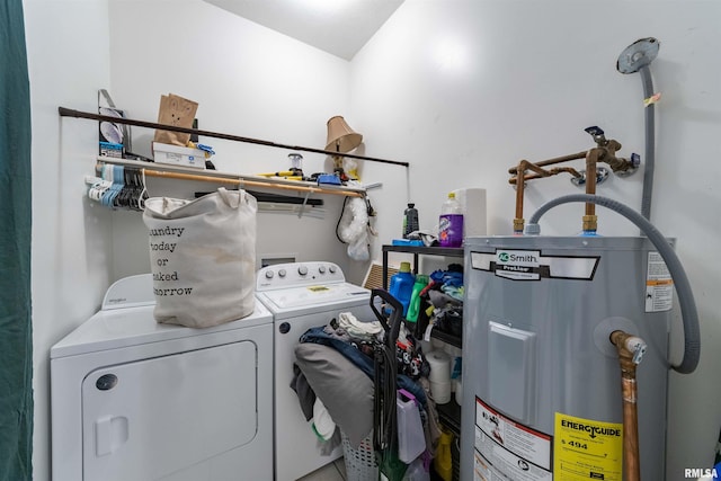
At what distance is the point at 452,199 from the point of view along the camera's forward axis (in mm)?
1249

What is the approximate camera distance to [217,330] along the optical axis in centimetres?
108

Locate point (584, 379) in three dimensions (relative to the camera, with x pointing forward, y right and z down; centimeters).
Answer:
(56, 50, 31)

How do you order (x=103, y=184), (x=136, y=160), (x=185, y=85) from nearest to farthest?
1. (x=103, y=184)
2. (x=136, y=160)
3. (x=185, y=85)

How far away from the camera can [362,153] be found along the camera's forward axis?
2.39m

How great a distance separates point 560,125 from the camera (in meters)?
1.02

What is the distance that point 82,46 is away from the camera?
1165 mm

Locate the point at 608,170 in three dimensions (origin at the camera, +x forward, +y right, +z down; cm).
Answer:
(88, 88, -25)

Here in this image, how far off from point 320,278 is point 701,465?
70.4 inches

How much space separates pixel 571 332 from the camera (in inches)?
22.4

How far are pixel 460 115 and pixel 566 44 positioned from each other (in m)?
0.52

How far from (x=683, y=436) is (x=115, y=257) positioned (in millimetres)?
2809

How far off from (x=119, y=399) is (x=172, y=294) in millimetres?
399

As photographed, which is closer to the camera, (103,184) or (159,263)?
(159,263)

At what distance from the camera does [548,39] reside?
1.05 m

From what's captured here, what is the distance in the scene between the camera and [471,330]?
779mm

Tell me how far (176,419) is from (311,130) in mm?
2310

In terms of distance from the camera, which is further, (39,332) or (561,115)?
(561,115)

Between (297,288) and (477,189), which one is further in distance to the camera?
(297,288)

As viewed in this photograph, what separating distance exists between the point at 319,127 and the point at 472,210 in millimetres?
1861

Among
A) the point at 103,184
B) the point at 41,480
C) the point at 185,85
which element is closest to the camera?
the point at 41,480

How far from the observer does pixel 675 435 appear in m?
0.74

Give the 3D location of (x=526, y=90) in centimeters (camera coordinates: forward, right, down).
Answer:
(113, 75, -68)
